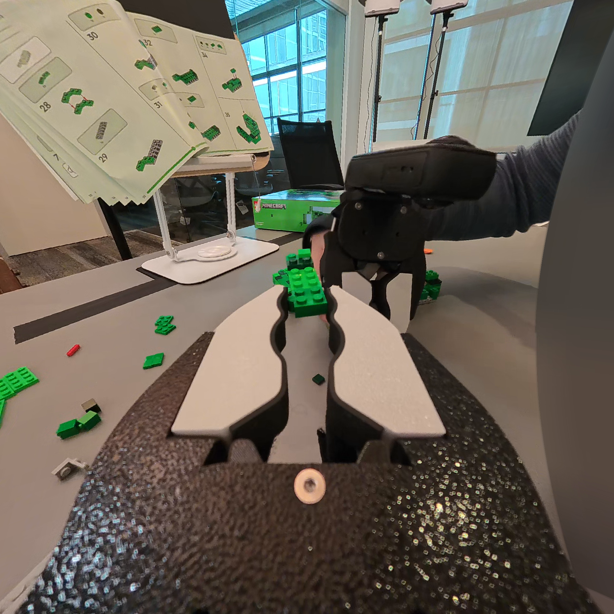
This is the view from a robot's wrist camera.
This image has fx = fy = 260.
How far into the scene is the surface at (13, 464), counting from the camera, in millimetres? 171 mm
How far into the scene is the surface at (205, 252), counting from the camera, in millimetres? 498 mm
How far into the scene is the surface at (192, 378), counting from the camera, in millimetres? 76 mm
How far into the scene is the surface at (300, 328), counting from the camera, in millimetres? 297 mm
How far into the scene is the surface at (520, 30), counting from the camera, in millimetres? 2894 mm
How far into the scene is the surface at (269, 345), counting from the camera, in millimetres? 88 mm
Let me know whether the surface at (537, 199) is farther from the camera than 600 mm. No
